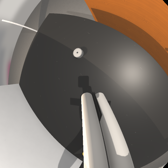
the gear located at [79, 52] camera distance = 0.250 m.
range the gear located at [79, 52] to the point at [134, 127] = 0.362 m.
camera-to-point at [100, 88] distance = 0.252 m.
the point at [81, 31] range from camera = 0.253 m.
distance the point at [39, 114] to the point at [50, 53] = 0.405 m.
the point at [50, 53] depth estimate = 0.322 m.
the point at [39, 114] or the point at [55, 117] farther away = The point at [39, 114].
